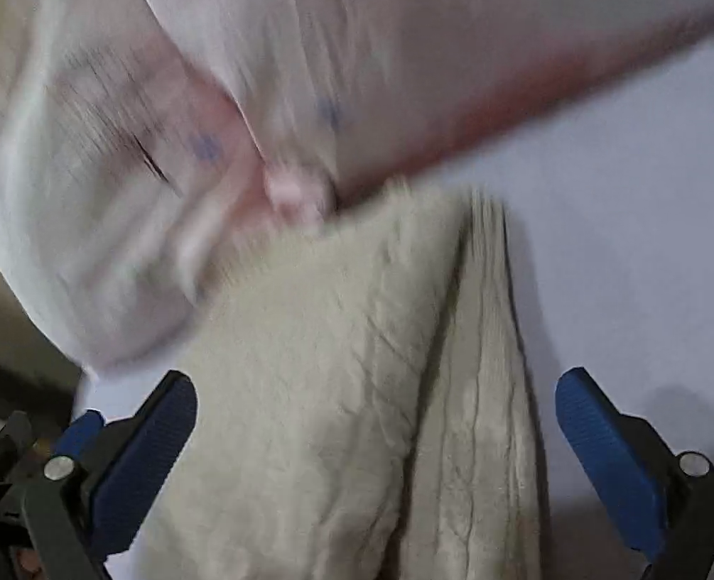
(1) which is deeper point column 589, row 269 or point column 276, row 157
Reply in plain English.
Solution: I'd go with point column 276, row 157.
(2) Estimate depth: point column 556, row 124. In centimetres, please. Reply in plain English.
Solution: 19.8 cm from the camera.
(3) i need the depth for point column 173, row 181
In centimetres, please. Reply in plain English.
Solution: It's roughly 29.0 cm from the lens.
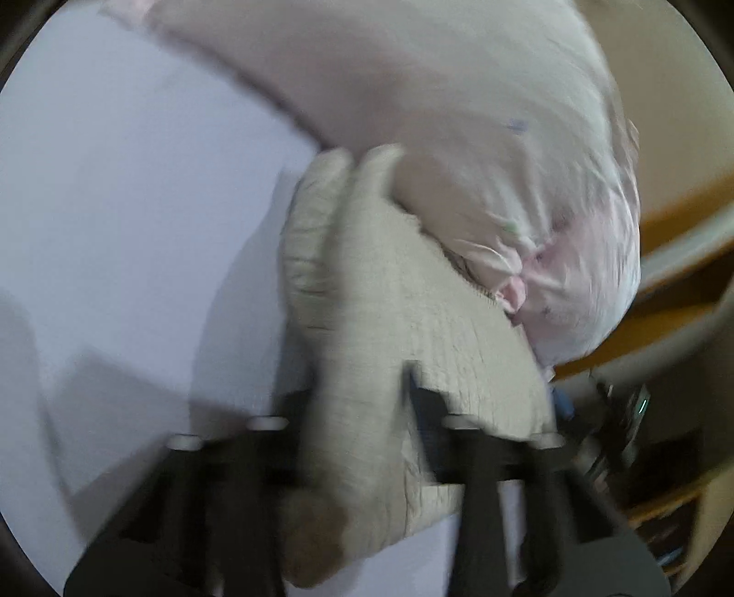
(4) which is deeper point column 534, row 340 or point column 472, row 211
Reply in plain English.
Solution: I'd go with point column 534, row 340.
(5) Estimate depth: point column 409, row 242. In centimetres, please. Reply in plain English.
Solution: 20.3 cm from the camera.
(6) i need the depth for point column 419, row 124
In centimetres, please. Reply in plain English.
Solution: It's roughly 16.0 cm from the lens.
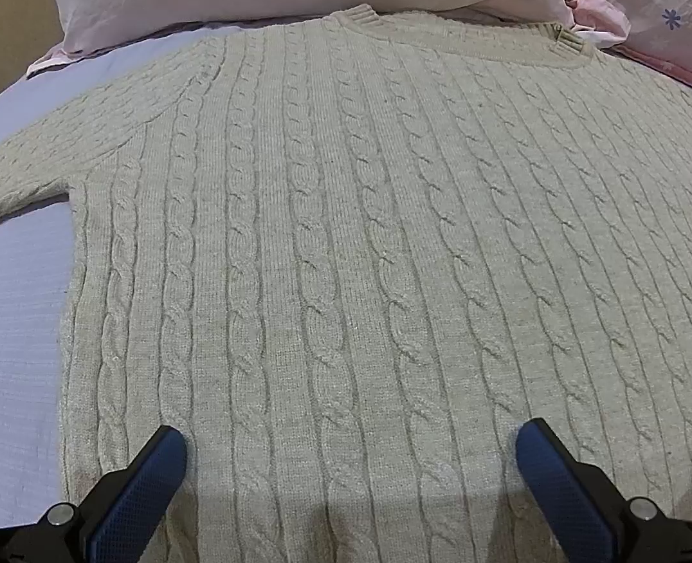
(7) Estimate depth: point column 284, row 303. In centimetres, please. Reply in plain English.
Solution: 12.9 cm from the camera.
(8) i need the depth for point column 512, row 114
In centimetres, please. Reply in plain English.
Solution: It's roughly 19.3 cm from the lens.
